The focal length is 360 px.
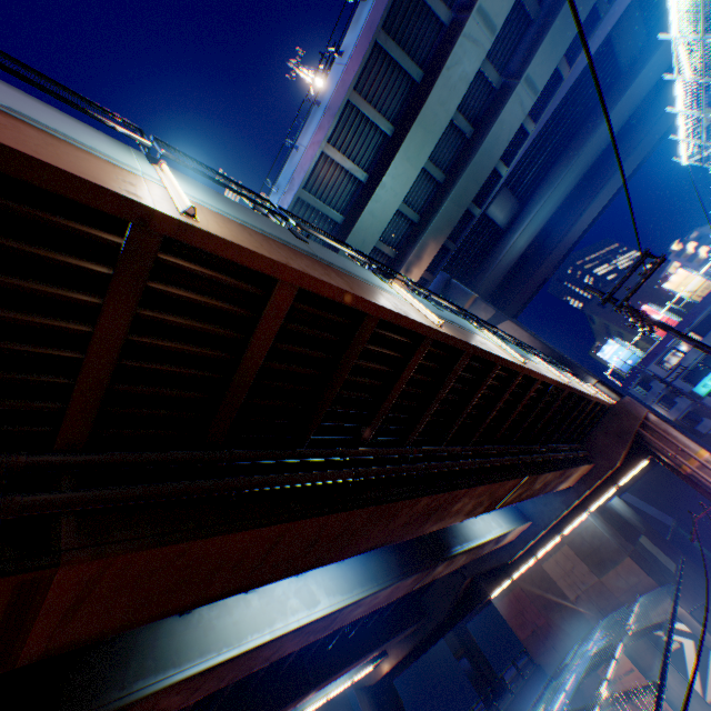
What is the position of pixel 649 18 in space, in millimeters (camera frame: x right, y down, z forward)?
(21852, -25074, 26438)

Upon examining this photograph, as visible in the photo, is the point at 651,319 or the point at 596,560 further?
the point at 596,560

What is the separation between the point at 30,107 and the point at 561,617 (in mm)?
40937

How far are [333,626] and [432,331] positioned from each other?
36.8ft

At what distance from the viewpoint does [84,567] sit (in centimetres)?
389

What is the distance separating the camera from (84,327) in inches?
158

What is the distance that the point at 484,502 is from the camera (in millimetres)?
12570

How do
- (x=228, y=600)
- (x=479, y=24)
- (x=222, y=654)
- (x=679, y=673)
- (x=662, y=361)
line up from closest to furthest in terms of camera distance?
1. (x=222, y=654)
2. (x=228, y=600)
3. (x=479, y=24)
4. (x=679, y=673)
5. (x=662, y=361)

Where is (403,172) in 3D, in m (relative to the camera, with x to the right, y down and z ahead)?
(2.78, -10.51, 20.45)

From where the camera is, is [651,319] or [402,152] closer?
[651,319]

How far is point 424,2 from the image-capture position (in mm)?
17375

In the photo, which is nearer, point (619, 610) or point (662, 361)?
point (619, 610)

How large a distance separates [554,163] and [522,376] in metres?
27.3

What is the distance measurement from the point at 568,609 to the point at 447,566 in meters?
21.0

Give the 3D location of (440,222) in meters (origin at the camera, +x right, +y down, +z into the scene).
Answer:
(5.79, -9.04, 24.22)

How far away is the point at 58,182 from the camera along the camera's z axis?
3023 mm

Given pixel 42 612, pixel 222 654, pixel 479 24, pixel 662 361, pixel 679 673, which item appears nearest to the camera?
pixel 42 612

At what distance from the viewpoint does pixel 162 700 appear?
309 inches

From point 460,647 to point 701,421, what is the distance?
3836 cm

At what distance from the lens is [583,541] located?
2931 cm

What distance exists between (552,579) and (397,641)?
14.2 m

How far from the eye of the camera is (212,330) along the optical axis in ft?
15.9

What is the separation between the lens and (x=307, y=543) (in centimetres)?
665
